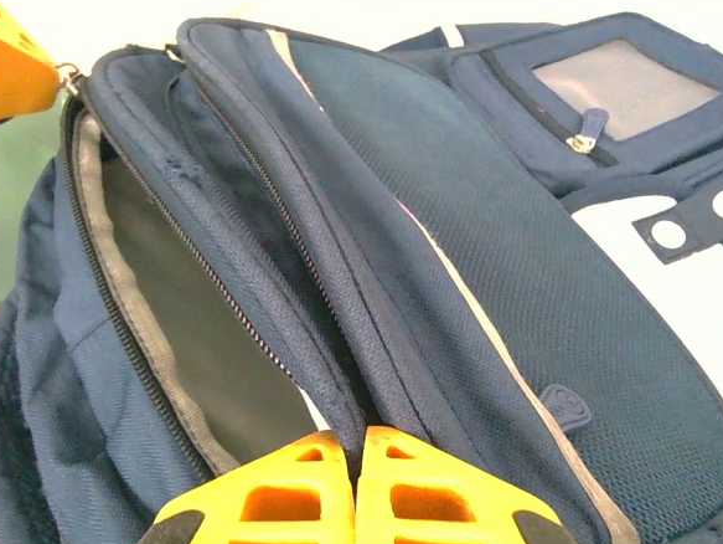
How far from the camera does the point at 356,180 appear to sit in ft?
0.501

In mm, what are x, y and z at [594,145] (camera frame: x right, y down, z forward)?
(125, -67, 258)

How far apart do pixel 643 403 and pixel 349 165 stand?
4.61 inches

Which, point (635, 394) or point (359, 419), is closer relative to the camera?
point (359, 419)

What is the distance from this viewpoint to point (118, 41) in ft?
1.565

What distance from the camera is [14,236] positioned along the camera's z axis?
32.1 centimetres

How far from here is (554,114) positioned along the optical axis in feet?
0.889

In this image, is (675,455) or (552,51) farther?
(552,51)

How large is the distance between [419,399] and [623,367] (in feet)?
0.311

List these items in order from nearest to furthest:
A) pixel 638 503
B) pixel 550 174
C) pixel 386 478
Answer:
pixel 386 478
pixel 638 503
pixel 550 174

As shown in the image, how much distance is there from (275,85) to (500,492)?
0.155 metres

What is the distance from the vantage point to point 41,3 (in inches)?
20.96

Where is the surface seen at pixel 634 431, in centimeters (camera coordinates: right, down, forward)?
(7.9, 4.6, 13.9)

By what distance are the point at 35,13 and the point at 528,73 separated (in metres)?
0.532

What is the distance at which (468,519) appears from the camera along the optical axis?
0.066 metres

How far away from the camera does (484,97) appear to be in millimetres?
278

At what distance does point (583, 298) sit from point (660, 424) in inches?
1.82

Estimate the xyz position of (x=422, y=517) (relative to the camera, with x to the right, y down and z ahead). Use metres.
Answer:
(0.009, 0.038, 0.073)

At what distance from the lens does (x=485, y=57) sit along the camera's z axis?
0.964 ft

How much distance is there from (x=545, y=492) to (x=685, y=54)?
291 millimetres

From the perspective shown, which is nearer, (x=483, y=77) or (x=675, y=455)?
(x=675, y=455)

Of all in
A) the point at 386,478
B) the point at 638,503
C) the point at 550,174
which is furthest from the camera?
the point at 550,174

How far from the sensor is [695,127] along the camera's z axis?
0.861ft
